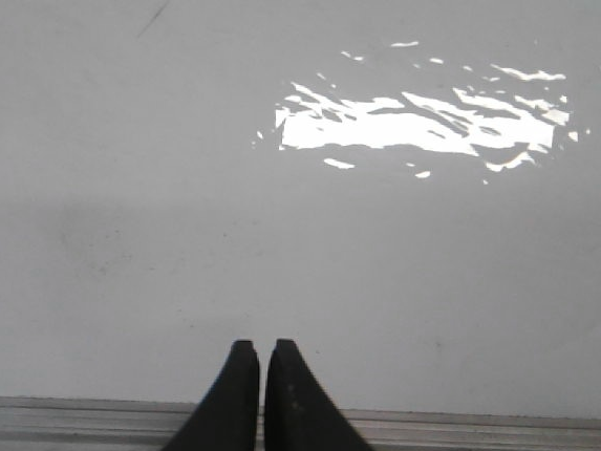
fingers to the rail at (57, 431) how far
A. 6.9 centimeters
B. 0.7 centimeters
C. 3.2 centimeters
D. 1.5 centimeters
A. 6.9 centimeters
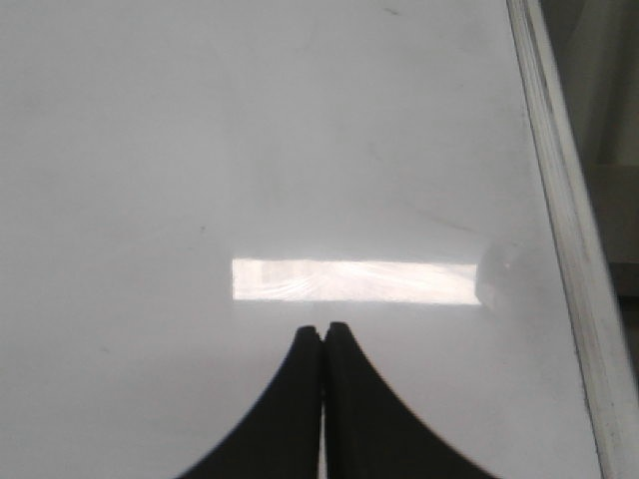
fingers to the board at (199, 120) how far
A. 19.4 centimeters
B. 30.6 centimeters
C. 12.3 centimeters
A. 19.4 centimeters
